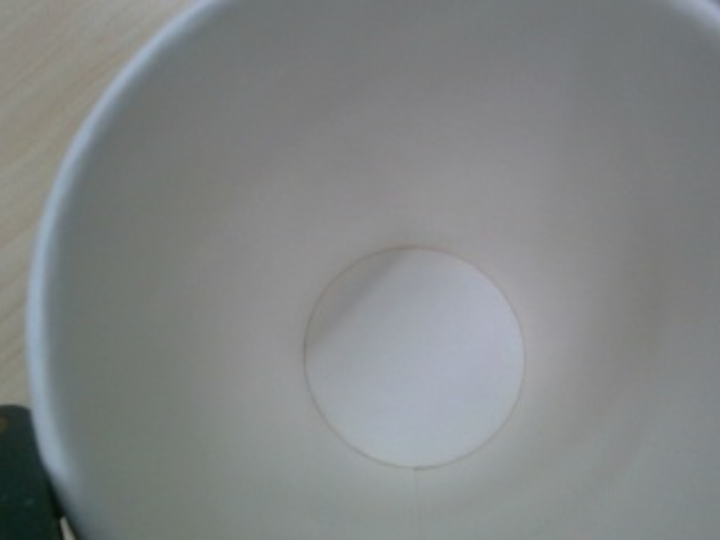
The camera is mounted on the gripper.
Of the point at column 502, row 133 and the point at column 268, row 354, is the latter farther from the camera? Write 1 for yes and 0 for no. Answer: 1
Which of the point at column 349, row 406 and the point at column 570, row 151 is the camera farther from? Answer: The point at column 349, row 406.
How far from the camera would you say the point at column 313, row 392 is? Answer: 5.2 inches.
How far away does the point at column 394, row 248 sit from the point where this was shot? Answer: 5.6 inches.
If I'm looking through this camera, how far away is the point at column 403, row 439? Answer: 5.0 inches.
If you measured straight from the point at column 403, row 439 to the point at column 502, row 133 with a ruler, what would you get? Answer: 3.1 inches.
